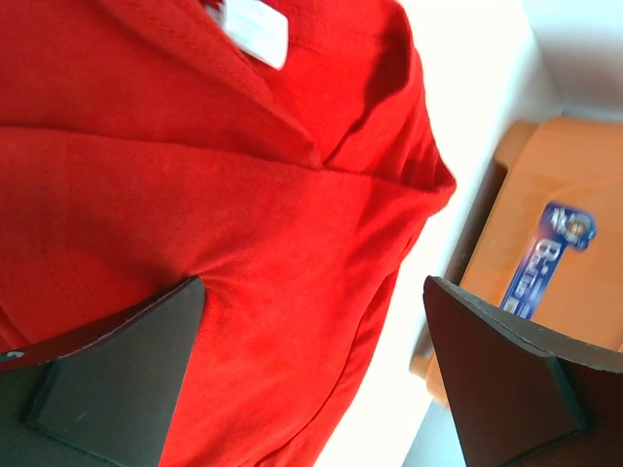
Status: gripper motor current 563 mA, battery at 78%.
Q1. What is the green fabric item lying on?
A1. The fabric is red, and it's on a white surface.

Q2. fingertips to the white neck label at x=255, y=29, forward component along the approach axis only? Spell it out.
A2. five centimetres

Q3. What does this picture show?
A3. A red piece of fabric with a white tag lies on a white surface between two dark gripper fingers, next to an orange-brown object with a blue sticker.

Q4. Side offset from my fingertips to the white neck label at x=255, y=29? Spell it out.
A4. left: two centimetres

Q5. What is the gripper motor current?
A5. The gripper motor current is 563 mA.

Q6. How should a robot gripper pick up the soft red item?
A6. Pinch a fold of the fabric and lift gently.

